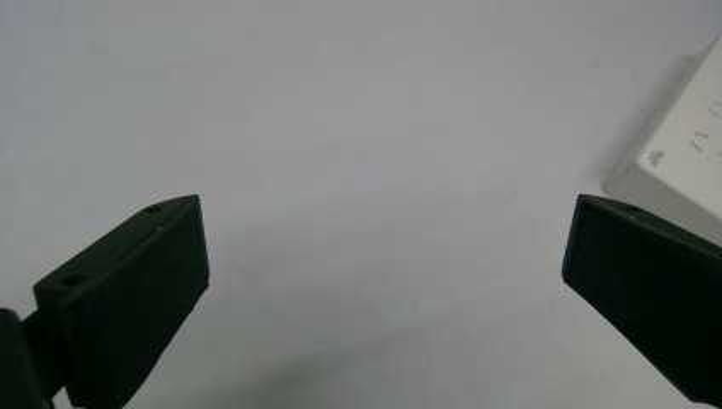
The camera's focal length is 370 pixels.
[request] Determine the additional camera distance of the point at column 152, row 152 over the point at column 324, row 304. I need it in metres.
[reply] About 0.025m further away.
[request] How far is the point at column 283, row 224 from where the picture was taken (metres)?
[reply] 0.161m or so.
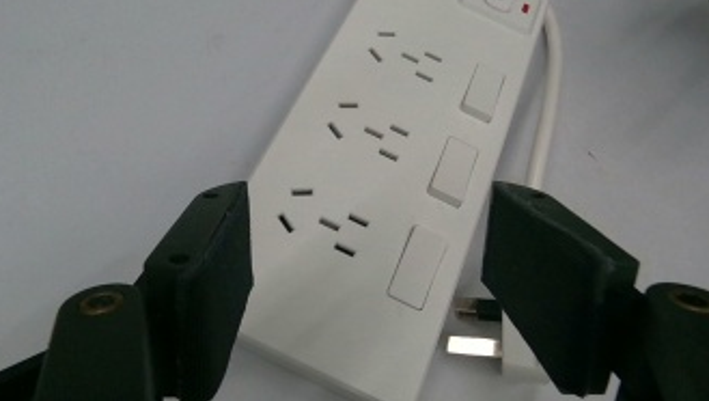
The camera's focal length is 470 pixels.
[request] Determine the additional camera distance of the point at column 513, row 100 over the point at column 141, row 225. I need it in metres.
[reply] About 0.032m further away.
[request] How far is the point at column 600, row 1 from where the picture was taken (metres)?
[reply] 0.290m or so.
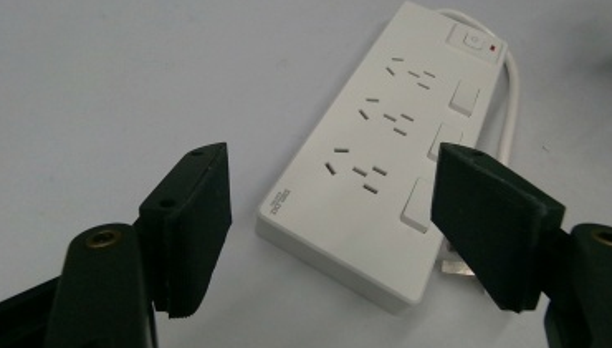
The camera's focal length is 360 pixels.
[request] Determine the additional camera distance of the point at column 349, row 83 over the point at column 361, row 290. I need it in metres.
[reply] About 0.042m further away.
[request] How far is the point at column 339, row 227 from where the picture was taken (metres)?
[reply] 0.175m or so.
